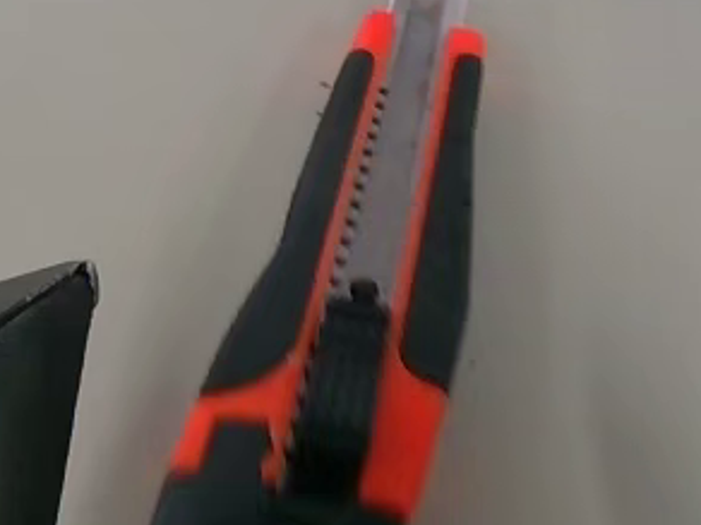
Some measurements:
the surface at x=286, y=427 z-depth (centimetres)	14.3
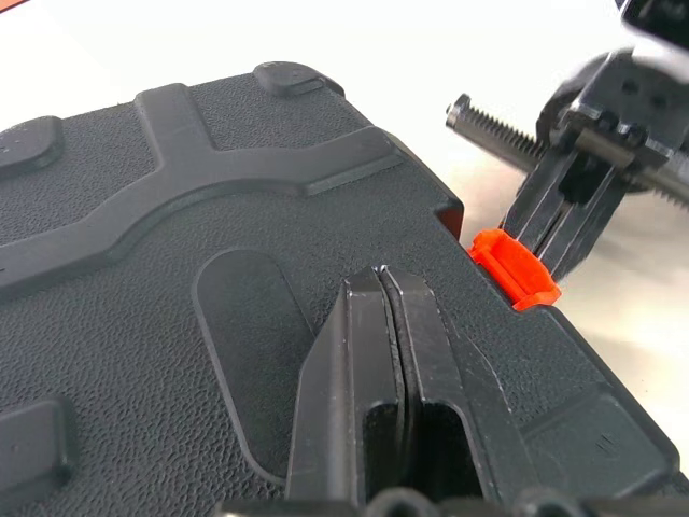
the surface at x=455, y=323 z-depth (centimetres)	10.1
